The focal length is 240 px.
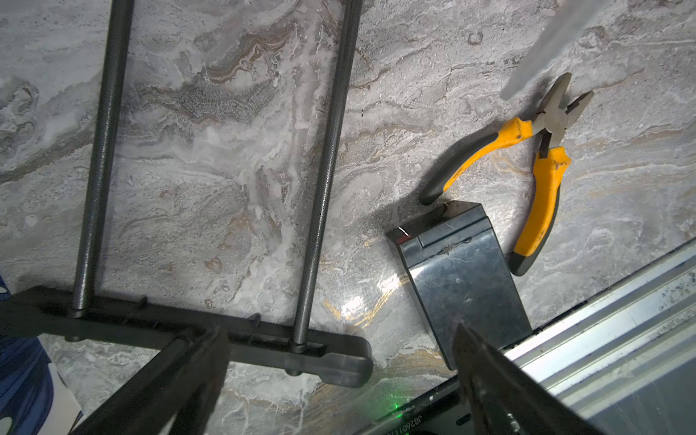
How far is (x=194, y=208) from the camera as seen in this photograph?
0.715 ft

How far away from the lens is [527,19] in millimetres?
214

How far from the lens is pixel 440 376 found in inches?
9.04

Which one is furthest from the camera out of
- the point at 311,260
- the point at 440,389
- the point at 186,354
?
the point at 440,389

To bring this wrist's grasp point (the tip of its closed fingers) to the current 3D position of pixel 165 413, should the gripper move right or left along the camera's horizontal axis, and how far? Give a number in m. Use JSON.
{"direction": "left", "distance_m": 0.047}

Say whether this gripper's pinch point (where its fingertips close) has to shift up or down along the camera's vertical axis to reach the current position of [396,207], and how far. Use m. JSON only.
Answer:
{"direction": "up", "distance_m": 0.049}

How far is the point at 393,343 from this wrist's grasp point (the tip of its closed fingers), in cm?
15.8

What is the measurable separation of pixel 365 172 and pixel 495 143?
0.359 ft

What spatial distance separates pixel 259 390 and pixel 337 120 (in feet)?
0.80

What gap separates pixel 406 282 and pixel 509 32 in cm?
22.8

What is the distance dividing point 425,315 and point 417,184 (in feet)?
0.34

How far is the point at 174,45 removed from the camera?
0.21 metres

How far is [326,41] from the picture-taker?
0.697 ft

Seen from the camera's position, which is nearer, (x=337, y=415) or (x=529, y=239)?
(x=529, y=239)

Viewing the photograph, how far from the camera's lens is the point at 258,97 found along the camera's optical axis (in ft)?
0.70

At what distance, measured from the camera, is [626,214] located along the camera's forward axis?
222mm

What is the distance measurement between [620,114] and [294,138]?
0.29 meters

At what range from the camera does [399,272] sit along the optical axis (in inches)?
8.83

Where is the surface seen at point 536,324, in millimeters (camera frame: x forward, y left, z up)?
(228, -182, -105)

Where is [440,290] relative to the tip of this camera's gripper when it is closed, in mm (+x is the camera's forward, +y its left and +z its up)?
(84, -72, -8)

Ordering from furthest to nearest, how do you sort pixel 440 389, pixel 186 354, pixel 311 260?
pixel 440 389, pixel 311 260, pixel 186 354

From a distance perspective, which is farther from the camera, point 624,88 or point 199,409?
point 624,88

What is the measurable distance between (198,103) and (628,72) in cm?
38.3

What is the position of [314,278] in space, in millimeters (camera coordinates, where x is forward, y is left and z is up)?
(207, 25, -58)

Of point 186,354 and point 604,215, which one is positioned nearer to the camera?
point 186,354

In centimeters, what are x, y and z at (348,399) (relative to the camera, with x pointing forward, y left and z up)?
(23.1, -0.5, -17.2)

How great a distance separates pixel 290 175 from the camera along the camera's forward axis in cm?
21.8
